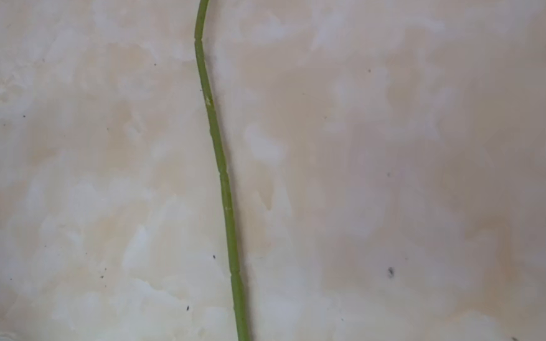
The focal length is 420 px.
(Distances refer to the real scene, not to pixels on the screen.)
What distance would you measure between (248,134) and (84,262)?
0.116 meters

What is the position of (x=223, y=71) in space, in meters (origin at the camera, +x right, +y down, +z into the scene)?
(-0.028, -0.051, 0.224)

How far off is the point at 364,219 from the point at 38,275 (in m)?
0.189

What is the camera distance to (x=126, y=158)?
0.234 m

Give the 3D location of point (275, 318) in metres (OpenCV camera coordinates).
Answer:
(0.000, 0.063, 0.197)

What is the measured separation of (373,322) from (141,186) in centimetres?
13.3

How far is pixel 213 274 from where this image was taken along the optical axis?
0.209 m

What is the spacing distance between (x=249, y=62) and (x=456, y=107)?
10.2cm

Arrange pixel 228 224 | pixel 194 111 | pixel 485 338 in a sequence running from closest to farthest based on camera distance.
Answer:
1. pixel 485 338
2. pixel 228 224
3. pixel 194 111

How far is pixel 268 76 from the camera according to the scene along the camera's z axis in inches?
8.49

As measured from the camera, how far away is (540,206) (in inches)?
6.83

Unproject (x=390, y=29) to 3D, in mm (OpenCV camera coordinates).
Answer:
(55, -63, 201)

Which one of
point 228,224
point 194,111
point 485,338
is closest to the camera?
point 485,338

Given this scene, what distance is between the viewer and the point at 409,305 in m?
0.182

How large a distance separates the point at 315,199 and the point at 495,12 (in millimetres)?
111

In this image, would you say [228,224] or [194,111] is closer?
[228,224]

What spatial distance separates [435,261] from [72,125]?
0.212m

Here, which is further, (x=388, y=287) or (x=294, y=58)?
(x=294, y=58)

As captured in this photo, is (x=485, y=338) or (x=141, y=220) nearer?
(x=485, y=338)

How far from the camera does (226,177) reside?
211 mm

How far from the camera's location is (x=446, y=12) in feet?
0.638

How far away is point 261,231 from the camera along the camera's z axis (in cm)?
20.5

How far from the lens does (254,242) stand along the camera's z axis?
20.5cm
